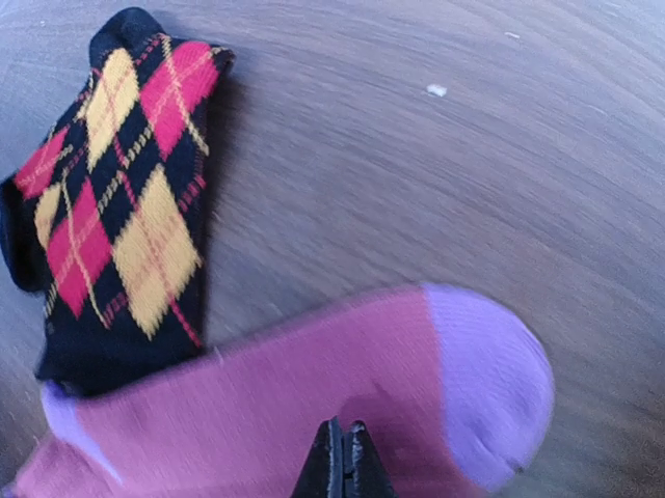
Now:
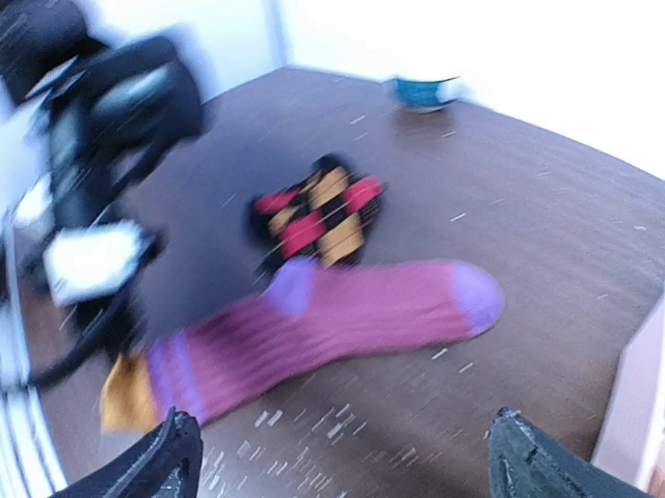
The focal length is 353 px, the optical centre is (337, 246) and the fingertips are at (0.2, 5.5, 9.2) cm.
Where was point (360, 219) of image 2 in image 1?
[172, 189]
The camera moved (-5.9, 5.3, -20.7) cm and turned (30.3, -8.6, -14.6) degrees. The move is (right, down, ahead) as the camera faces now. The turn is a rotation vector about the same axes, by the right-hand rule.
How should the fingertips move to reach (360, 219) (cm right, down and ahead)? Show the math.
Same point in image 1: (172, 189)
Lens distortion: large, but it mostly cancels out here
Without the rotation = (172, 189) rotated by (-30.3, 8.6, 14.6) degrees = (225, 345)
Parallax in x = 225 - 360 = -135 px
Pixels from centre = 225 - 337 = -112 px
Depth = (focal length × move right - pixels from centre × move ahead) / parallax = (353 × (-5.9) - (-112) × (-20.7)) / (-135) = (-2082.7 - 2318.4) / (-135) = -4401.1 / (-135) = 32.6 cm
Right of the camera = (x - centre x) × depth / focal length = (360 - 337) × 32.6 / 353 = 2.1 cm
Down from the camera = (y - centre y) × depth / focal length = (219 - 246) × 32.6 / 353 = -2.5 cm
From the fingertips = (right, down, depth) - fingertips = (2.1, -2.5, 32.6) - (0.2, 5.5, 9.2) = (1.9, -8.0, 23.4) cm
Would the fingertips close on that exact spot? no
